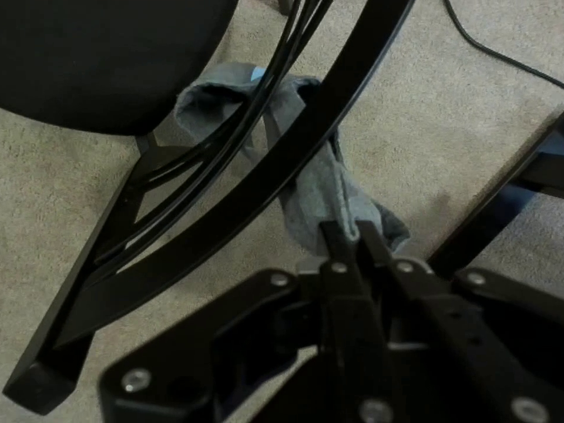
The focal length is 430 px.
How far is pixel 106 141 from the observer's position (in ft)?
3.417

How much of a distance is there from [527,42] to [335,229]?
44.22 inches

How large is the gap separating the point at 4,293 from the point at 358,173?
38.19 inches

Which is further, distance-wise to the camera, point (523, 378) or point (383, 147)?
point (383, 147)

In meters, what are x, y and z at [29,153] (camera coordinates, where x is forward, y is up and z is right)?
(1.039, 0.141, -0.616)

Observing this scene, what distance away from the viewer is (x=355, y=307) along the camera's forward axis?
0.101 m

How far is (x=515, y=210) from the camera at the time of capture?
105.3 centimetres

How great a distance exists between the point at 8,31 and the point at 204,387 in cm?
62.7

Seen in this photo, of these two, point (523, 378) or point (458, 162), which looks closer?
point (523, 378)

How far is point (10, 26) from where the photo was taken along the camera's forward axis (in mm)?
543

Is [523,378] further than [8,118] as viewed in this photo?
No

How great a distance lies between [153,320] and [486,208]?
0.901 metres

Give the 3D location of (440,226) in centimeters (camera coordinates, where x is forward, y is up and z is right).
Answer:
(113.1, -3.9, 41.2)

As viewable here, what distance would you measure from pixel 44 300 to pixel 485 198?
3.862ft

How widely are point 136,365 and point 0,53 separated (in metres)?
0.618

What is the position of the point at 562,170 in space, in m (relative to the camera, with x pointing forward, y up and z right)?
(0.916, 0.087, 0.587)

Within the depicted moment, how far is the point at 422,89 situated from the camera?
105.2cm

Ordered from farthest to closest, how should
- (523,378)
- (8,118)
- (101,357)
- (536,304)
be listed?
(101,357) > (8,118) > (536,304) > (523,378)

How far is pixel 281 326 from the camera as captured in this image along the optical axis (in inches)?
4.75

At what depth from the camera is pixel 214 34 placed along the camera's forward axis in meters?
0.591

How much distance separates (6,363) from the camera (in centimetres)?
115.8

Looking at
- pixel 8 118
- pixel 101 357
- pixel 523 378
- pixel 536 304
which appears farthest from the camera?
pixel 101 357

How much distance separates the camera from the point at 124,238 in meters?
0.289
